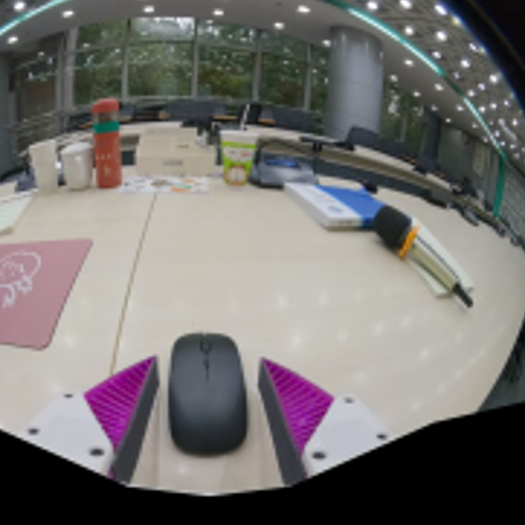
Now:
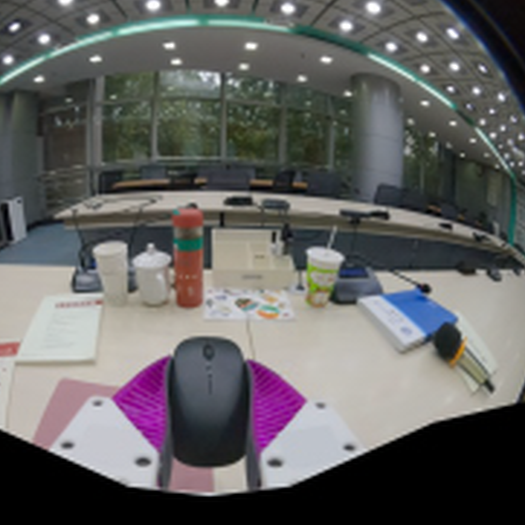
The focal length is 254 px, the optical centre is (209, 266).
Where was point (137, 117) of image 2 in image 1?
[111, 64]
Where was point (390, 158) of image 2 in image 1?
[366, 104]
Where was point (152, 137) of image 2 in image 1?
[122, 80]
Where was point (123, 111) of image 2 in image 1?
[96, 59]
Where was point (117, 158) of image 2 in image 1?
[89, 103]
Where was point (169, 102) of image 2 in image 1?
[142, 47]
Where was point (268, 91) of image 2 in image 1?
[246, 37]
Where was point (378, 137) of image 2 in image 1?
[354, 84]
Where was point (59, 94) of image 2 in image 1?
[31, 50]
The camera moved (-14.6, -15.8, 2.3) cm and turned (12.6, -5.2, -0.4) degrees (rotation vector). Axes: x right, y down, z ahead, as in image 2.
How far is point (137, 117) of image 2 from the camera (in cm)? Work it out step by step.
Same point in image 1: (111, 64)
Lens distortion: too large to triangulate
Depth by eye ~ 428.0 cm
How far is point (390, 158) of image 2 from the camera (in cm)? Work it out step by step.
Same point in image 1: (366, 104)
Lens distortion: too large to triangulate
Depth by eye ~ 293.6 cm
